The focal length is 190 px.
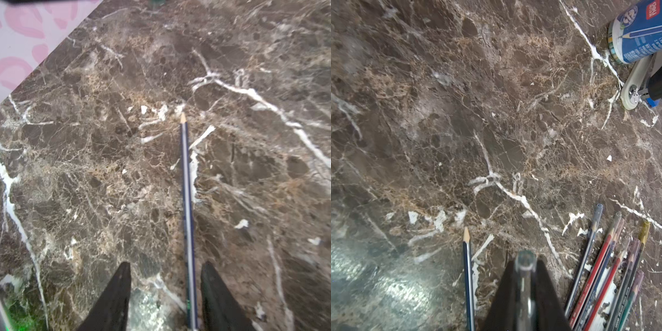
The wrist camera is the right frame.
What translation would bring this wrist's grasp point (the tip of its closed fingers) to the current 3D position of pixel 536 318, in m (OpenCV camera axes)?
(0.000, 0.002, -0.028)

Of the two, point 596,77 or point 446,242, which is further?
point 596,77

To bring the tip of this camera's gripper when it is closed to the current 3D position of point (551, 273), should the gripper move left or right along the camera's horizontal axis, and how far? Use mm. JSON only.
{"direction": "right", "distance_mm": 55}

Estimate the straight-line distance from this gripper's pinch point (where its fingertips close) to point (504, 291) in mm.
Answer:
25

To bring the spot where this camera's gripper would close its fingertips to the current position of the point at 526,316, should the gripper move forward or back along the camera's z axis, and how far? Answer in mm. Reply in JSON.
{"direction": "back", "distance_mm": 29}

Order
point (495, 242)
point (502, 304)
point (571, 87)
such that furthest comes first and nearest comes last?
point (571, 87) → point (495, 242) → point (502, 304)

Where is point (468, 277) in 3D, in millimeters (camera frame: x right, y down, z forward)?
(-26, 104, 190)

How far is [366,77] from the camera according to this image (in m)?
0.163

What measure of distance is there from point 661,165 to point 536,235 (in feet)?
0.956

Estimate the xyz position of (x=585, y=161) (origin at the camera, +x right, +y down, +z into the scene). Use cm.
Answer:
(12.5, -0.5, 24.2)

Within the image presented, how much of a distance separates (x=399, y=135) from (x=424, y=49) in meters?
0.076

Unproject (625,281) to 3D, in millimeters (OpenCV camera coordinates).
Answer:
(204, 173, 266)

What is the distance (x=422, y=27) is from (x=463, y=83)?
0.053m

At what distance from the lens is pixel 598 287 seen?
25.5 centimetres

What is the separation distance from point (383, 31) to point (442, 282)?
209 mm

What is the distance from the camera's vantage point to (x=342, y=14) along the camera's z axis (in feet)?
0.519

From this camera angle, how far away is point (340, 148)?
0.159m

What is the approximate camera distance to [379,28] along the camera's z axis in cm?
16.5

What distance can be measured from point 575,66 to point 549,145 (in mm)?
109

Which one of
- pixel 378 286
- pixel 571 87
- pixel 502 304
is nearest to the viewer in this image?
pixel 502 304

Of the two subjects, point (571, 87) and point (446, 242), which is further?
point (571, 87)

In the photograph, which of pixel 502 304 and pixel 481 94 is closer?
pixel 502 304

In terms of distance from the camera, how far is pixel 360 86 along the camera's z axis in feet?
0.532

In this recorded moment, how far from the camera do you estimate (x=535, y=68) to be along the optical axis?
0.214 metres

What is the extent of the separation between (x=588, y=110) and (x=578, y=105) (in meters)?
0.018

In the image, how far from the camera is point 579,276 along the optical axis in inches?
9.09

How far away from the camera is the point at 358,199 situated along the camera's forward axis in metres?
0.163
